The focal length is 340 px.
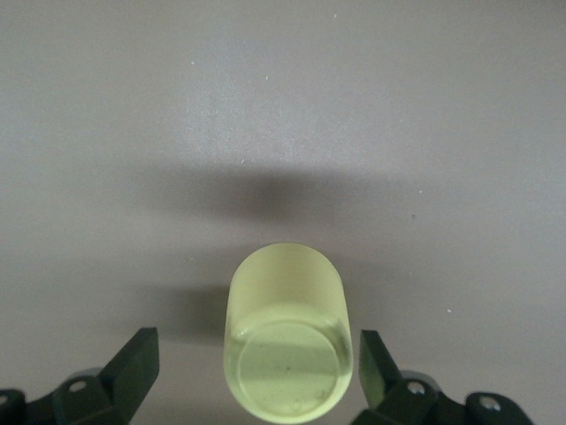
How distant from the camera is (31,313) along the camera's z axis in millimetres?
222

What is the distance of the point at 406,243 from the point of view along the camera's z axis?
0.220m

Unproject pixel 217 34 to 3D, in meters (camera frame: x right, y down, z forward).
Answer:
(-0.040, -0.107, 0.203)

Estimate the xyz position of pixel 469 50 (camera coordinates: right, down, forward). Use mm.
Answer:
(112, -99, 206)

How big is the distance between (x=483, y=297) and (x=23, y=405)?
0.243 m

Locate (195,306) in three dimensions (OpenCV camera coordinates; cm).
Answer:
(-5.9, 6.1, 22.3)

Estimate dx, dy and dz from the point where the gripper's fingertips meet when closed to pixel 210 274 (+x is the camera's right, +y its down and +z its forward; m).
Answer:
(-0.037, -0.021, 0.057)

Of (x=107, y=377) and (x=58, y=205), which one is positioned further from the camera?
(x=58, y=205)

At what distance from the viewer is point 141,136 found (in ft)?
0.688

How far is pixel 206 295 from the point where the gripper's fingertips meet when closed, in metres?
0.071

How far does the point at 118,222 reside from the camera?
0.708 ft

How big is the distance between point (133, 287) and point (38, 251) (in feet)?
0.210

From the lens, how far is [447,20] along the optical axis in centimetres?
20.4

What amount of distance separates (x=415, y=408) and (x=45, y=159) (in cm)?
23.5

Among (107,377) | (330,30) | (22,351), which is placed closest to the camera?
(107,377)

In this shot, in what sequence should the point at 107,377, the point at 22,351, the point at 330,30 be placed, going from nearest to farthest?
the point at 107,377 → the point at 330,30 → the point at 22,351

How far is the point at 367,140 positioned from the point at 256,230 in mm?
89

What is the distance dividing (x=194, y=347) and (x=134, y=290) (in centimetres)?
5.4

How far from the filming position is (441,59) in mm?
207

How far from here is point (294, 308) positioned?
14.2 centimetres

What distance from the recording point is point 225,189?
0.703 ft

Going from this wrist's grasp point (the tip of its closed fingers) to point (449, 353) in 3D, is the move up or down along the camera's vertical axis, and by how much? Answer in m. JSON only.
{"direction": "down", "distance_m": 0.035}

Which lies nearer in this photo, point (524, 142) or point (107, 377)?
point (107, 377)

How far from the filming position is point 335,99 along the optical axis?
20.9 centimetres

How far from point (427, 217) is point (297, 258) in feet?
0.304

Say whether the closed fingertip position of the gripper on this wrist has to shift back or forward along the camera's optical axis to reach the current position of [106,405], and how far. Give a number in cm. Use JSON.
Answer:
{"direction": "back", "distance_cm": 6.6}
